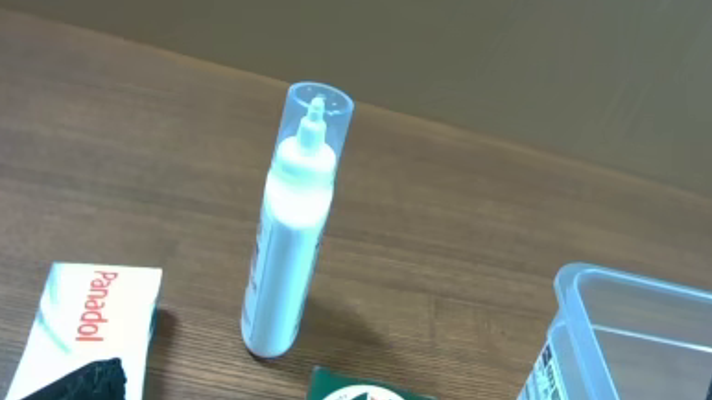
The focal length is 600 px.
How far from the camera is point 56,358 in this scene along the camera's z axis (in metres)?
0.255

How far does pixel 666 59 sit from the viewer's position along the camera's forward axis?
569mm

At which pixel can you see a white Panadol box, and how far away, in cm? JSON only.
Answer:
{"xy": [78, 336], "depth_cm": 26.5}

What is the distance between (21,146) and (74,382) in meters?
0.381

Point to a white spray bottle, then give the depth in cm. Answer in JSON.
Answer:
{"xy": [290, 223], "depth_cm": 26.7}

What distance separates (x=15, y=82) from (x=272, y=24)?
8.65 inches

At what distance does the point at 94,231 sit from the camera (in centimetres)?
36.7

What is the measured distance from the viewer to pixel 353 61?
59.8 centimetres

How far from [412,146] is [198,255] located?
256 millimetres

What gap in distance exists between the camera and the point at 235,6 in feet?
1.892

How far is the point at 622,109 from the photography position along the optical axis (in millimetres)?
602

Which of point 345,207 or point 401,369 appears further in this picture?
point 345,207

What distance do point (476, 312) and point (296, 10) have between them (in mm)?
343

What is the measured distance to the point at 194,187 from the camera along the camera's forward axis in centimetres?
42.7

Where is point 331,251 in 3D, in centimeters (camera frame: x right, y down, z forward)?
(-1.5, 3.4, 40.4)

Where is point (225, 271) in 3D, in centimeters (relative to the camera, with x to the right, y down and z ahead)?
(-7.5, 4.2, 36.5)

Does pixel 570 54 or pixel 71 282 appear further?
pixel 570 54

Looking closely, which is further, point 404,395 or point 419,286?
point 419,286

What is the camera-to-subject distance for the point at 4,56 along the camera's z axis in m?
0.514
